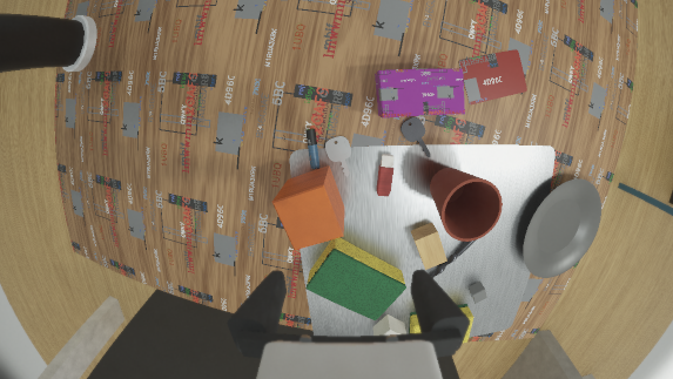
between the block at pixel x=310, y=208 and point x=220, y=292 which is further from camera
point x=220, y=292
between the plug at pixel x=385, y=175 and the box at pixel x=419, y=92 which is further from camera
plug
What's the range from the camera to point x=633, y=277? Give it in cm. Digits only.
116.0
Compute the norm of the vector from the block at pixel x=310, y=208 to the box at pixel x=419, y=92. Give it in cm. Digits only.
15.1
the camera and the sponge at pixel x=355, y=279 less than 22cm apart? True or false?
False
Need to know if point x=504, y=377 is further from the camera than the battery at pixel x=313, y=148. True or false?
True
